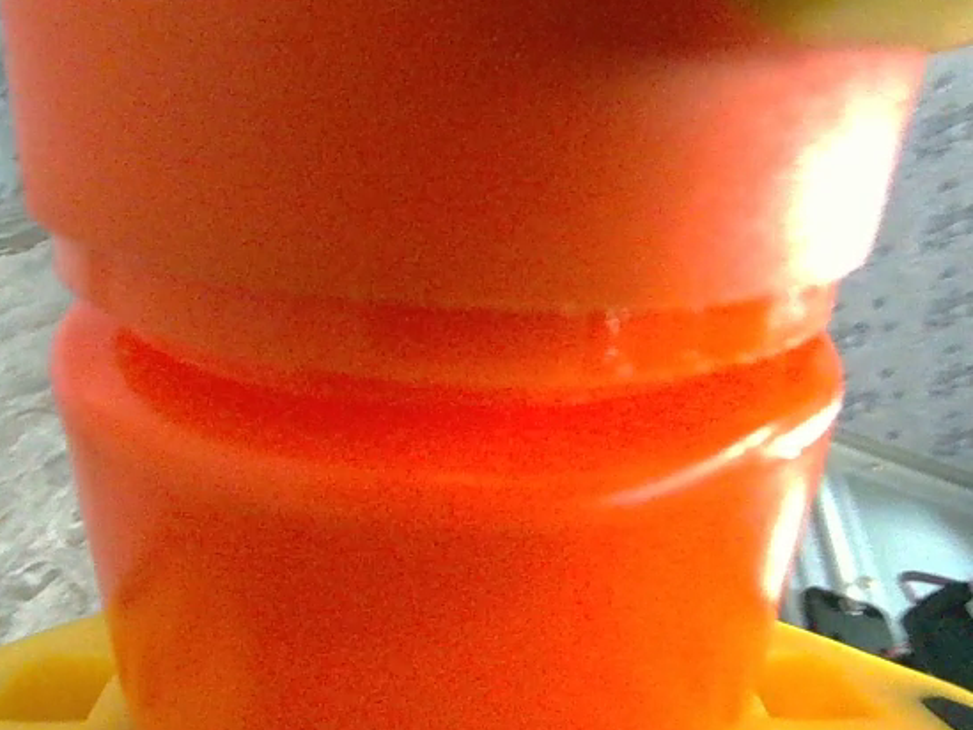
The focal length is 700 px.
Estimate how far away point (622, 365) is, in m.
0.05
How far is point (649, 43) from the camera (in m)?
0.04
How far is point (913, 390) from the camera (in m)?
0.67
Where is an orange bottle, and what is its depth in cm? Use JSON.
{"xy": [459, 240], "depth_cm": 4.2}
